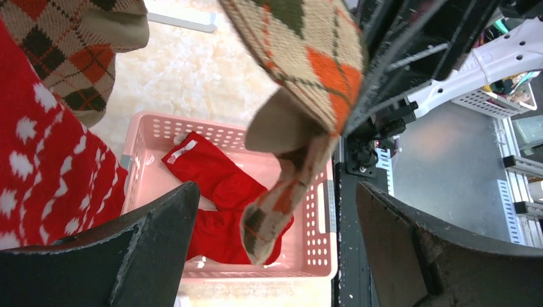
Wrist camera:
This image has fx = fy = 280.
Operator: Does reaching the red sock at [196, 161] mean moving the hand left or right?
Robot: left
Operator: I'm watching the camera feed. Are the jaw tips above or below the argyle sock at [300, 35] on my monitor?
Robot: below
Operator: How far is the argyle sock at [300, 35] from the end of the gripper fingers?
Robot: 8.2 centimetres
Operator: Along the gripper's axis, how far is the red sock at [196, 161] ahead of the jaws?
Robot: 18.5 centimetres
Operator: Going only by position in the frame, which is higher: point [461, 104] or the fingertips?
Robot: point [461, 104]
